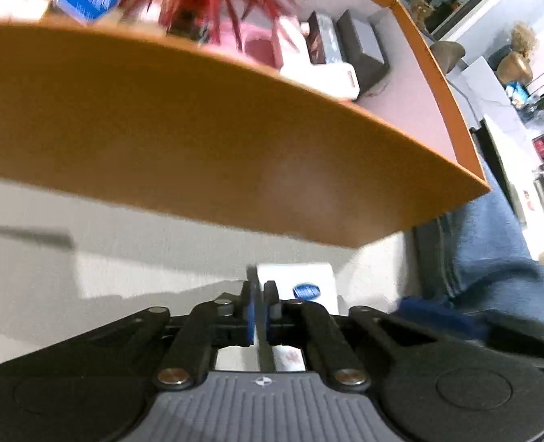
Prompt: the spot at [42, 17] further from lens than the spot at [193, 348]
Response: Yes

Prompt: the spot at [179, 263] further from lens than the orange box at [189, 141]
Response: Yes

Prompt: the spot at [340, 120] further from lens than the spot at [480, 397]
Response: Yes

Prompt: Work out how far the spot at [370, 5] is from the camera's viewpoint. Report lengths in inches.
Response: 8.9 inches

Prompt: Please report the distance between the lens and the spot at [429, 225]. Report lengths in inches.
Response: 10.2 inches

